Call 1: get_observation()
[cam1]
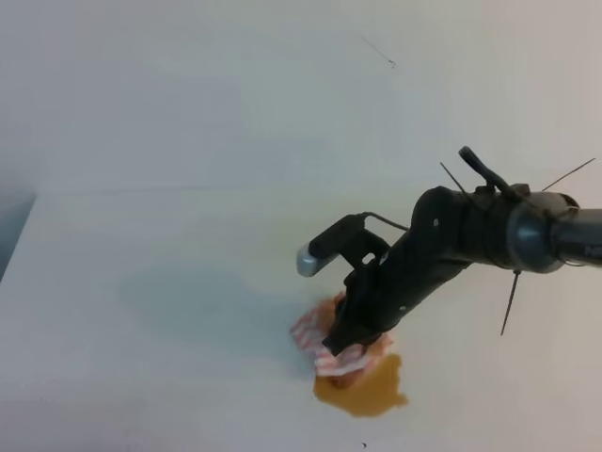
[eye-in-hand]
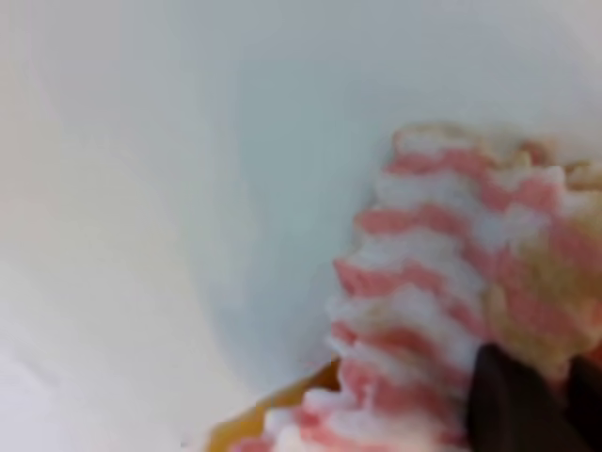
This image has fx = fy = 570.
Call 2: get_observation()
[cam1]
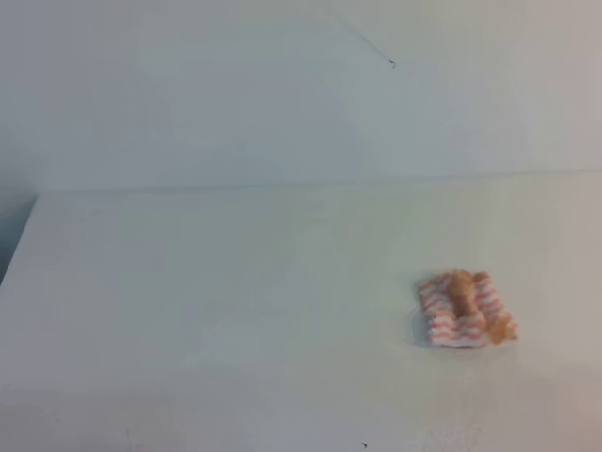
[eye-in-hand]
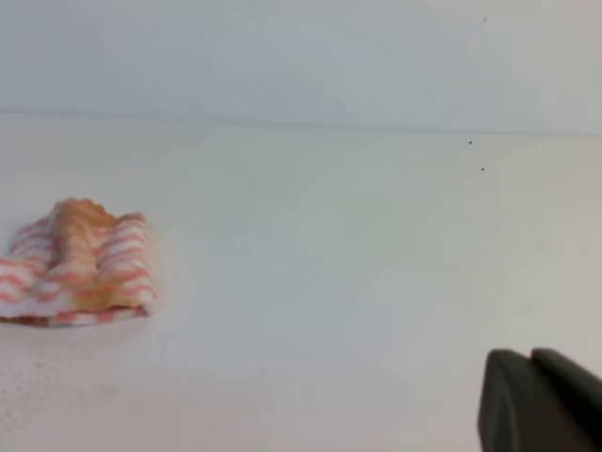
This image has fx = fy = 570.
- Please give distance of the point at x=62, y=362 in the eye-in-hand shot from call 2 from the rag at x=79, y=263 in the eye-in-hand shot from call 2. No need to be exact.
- approximately 61 millimeters
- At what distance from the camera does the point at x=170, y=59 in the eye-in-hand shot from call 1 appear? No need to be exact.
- approximately 135 millimeters
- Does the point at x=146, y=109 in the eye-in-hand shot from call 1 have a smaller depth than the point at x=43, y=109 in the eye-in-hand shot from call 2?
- yes
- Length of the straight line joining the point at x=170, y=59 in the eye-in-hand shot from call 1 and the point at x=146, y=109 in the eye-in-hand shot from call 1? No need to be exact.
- approximately 13 millimeters
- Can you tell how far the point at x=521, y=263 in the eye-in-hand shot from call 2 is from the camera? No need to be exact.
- approximately 442 millimeters
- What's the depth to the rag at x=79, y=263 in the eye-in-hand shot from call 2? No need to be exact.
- approximately 342 millimeters
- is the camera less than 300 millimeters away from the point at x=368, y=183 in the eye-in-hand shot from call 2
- no
